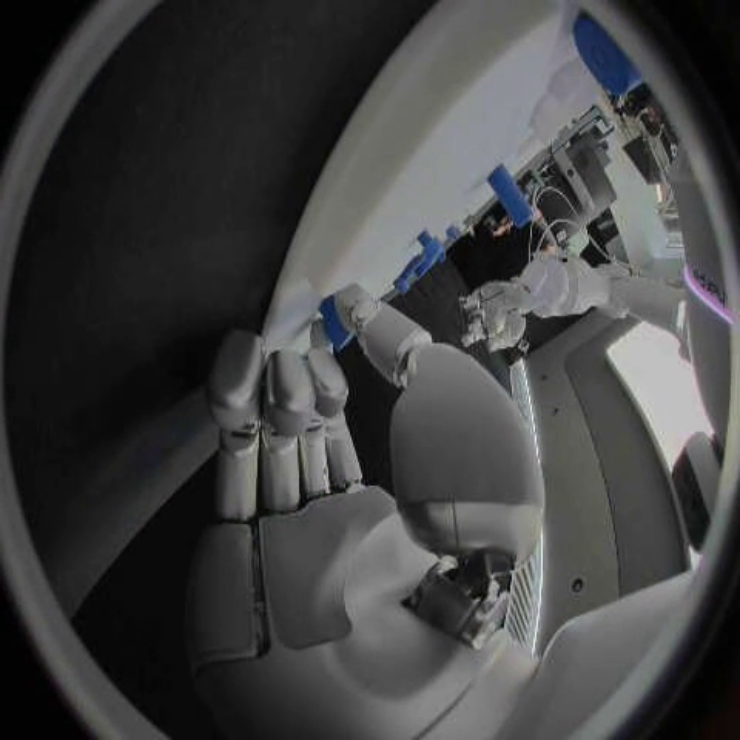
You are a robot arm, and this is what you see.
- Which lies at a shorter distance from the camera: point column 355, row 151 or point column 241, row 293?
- The closer one is point column 355, row 151.
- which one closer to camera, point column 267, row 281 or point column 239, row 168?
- Point column 239, row 168 sits closer.
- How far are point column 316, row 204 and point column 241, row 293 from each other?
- My estimate is 3.6 cm.
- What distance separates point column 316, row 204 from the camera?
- Around 4.5 cm.
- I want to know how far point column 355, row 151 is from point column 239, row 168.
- approx 2.3 cm
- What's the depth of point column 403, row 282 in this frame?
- Close to 28.6 cm.
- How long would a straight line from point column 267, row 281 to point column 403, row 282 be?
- 24.6 cm or so.
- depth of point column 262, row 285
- About 6.8 cm.
